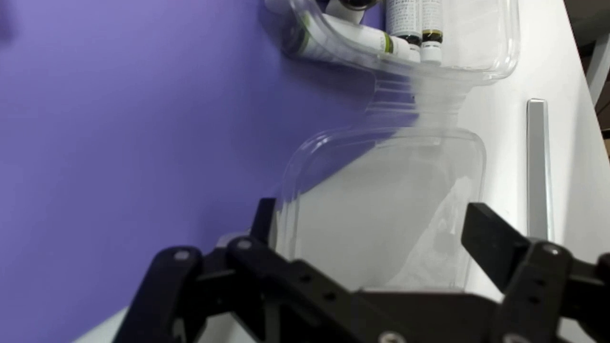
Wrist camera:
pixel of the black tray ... Not in this picture.
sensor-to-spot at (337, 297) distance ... 3.4 inches.
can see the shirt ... Nope.
